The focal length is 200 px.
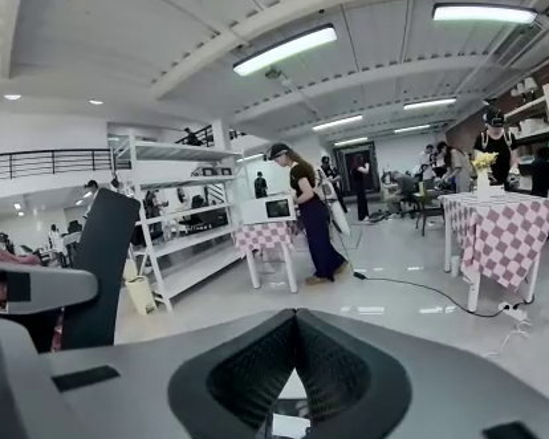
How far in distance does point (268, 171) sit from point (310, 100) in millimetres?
2322

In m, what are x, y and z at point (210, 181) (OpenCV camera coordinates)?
(-0.987, -0.582, 3.003)

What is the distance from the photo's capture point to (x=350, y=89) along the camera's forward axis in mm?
3431

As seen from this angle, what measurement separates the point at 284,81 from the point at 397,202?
144.24 inches

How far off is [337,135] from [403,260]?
393.8 centimetres

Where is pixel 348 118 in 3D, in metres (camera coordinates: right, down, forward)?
(1.730, -2.446, 4.300)

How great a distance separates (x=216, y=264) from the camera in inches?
110.96

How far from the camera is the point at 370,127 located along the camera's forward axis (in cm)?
458.6

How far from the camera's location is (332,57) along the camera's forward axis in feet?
7.870

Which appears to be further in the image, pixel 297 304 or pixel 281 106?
pixel 281 106

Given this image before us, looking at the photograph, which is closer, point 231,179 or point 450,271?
point 450,271

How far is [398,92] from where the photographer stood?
346.8cm

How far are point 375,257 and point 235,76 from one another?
10.910 ft

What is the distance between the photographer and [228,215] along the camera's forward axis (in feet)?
12.886

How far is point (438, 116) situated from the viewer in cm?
392.5

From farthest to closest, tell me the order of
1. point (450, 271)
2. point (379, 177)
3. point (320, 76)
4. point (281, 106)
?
point (379, 177), point (281, 106), point (320, 76), point (450, 271)

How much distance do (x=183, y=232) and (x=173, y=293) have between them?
3.816 m

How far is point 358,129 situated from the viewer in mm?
4699

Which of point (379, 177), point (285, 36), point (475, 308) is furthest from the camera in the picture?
point (379, 177)

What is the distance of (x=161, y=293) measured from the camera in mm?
2082

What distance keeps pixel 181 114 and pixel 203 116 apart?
0.486 m

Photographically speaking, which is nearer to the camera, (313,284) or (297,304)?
(297,304)

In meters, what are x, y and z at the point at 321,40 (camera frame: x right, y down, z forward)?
(0.420, -1.795, 1.561)
